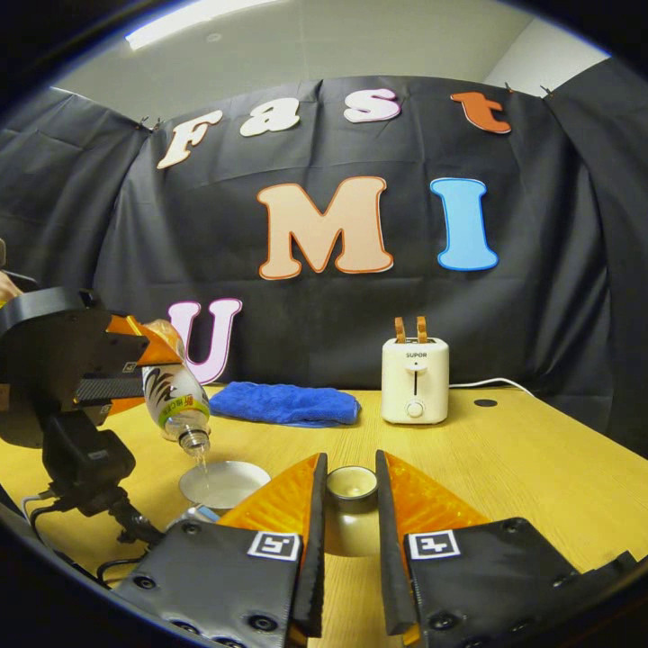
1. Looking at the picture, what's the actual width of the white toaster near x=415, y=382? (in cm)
12.4 centimetres.
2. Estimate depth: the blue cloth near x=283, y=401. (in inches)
23.6 inches.
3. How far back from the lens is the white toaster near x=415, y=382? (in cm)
50.5 centimetres.
